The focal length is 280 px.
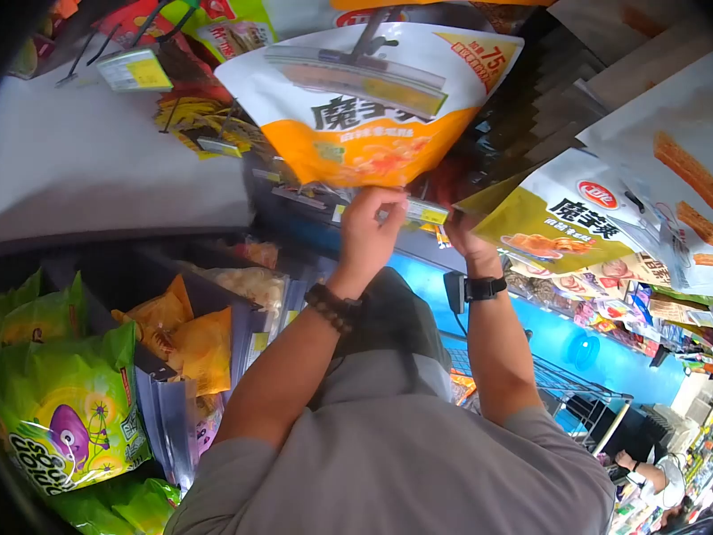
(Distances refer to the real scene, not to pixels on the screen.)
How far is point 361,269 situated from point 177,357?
0.297 m

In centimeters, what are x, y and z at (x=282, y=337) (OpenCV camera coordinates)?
(-10.6, 10.0, 37.3)

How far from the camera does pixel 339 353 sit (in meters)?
0.540

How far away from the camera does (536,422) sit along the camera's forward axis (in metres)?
0.265

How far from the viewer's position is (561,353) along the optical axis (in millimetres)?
1411

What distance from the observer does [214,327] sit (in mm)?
376

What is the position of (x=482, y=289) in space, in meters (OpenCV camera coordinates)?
(0.200, 0.035, 0.405)

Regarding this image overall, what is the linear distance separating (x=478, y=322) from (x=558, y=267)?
0.159 meters

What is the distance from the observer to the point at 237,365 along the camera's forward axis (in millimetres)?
452

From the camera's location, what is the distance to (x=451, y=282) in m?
0.437

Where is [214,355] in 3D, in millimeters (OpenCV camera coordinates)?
(-227, 137, 378)

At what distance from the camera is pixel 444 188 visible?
1.206 feet

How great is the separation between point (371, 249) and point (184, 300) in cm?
34.2

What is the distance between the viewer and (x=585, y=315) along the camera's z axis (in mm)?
1099

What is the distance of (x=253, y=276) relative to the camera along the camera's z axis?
609mm
